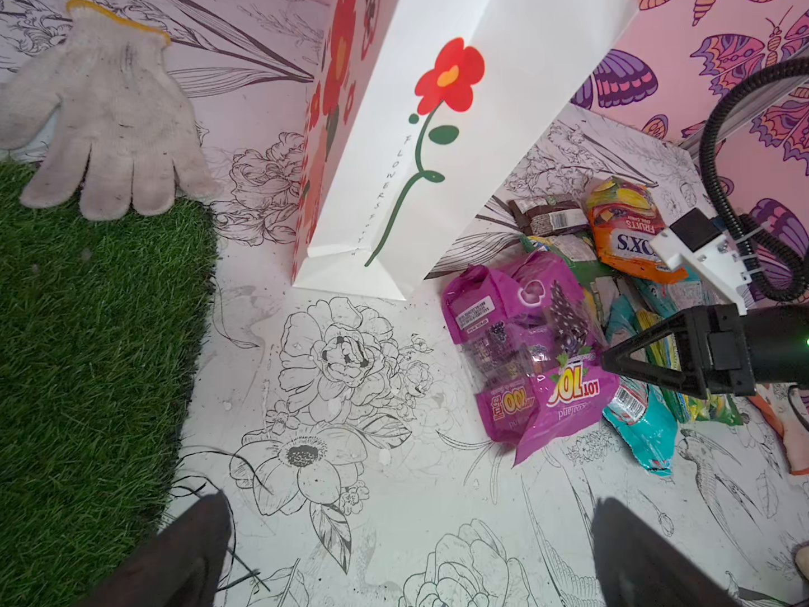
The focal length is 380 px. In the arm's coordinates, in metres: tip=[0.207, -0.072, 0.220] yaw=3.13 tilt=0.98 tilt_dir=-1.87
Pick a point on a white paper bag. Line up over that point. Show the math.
White paper bag: at (451, 122)
Where the gripper would land: (286, 512)
Offset right in the picture ≈ 0.041 m
Offset up in the picture ≈ 0.185 m
Picture right, in the arm's axes = (cos(yaw), sin(yaw)) = (cos(3.13), sin(3.13)) = (-1.000, 0.012)
Picture up, in the arm's axes = (-sin(yaw), cos(yaw)) = (-0.012, -1.000)
Move = offset right × picture right + offset up × picture up = 0.041 × (-1.000, 0.012) + 0.185 × (-0.012, -1.000) = (-0.043, -0.185) m
Goal = tip + move = (0.207, -0.072) + (-0.043, -0.185) = (0.164, -0.257) m
Distance to move = √((-0.043)² + (-0.185)²) = 0.190 m
Lined up to begin with (within 0.02 m)? 0.190 ≥ 0.02, so no
